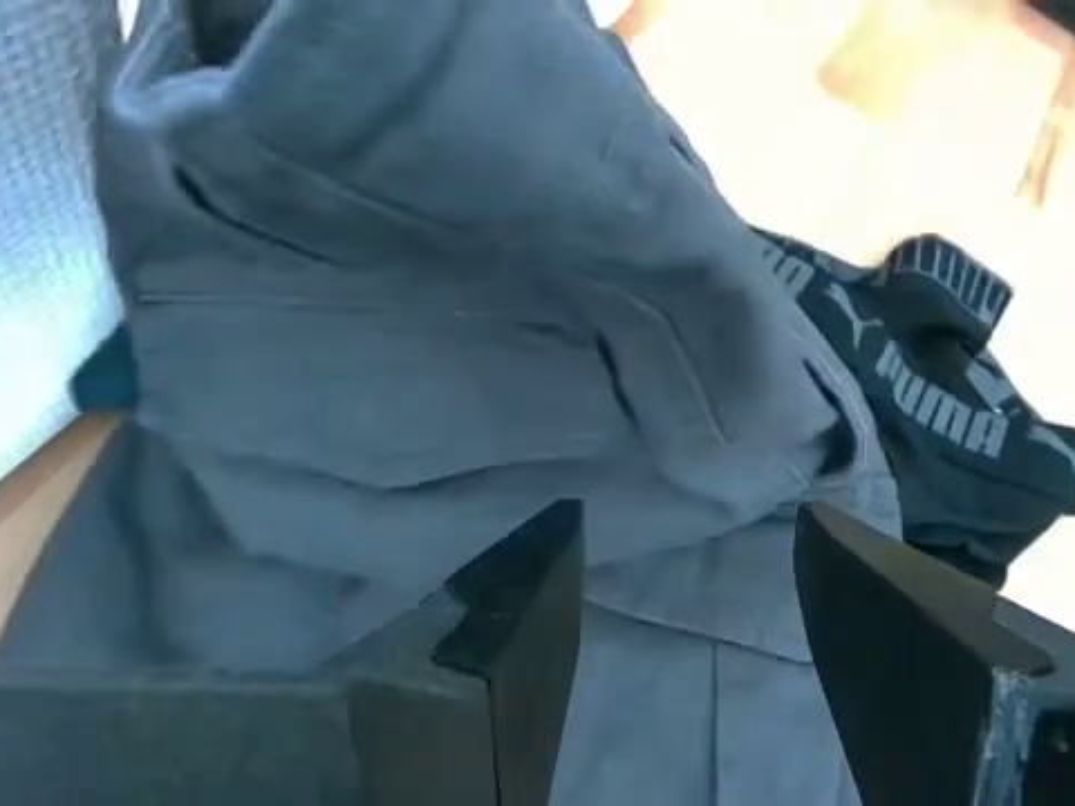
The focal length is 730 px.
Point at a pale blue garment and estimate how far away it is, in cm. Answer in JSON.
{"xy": [471, 327], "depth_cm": 24.2}
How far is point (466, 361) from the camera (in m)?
0.24
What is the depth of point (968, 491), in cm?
31.4
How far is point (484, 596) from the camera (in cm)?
7.3
